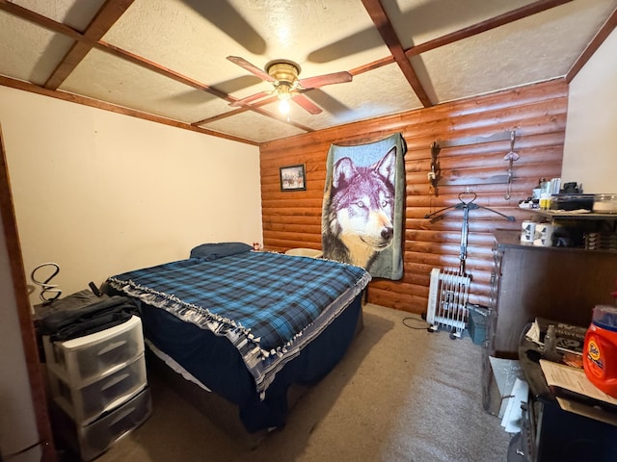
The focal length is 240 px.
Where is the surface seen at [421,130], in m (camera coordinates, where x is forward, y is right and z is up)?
(2.70, 1.29, 1.14)

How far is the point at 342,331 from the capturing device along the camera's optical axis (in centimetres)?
208

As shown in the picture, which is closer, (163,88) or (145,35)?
(145,35)

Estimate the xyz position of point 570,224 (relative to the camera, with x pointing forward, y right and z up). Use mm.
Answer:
(1364, 1503, 36)

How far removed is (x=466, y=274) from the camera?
2568 mm

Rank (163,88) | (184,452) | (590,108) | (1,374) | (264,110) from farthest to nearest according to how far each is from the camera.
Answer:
(264,110), (163,88), (590,108), (184,452), (1,374)

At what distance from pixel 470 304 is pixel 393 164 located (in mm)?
1775

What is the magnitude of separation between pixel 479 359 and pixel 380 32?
264cm

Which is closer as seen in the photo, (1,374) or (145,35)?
(1,374)

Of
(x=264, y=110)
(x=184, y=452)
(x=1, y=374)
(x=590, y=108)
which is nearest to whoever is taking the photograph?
(x=1, y=374)

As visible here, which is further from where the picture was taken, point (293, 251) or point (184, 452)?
point (293, 251)

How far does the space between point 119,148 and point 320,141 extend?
2.42m

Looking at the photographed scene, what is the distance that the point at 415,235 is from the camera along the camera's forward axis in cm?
285

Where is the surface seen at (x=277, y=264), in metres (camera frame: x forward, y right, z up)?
(2.69, -0.36, -0.38)

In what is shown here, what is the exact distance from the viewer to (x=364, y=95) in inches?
92.7

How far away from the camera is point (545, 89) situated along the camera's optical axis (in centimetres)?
208

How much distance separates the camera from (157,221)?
289 cm

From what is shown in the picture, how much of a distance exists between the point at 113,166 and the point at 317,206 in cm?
249

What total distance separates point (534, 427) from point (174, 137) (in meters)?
3.80

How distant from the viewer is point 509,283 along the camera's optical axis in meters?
1.37

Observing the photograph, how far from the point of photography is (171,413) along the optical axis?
1595 millimetres

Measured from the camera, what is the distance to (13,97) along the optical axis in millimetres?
1938

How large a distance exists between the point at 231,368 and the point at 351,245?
227 cm
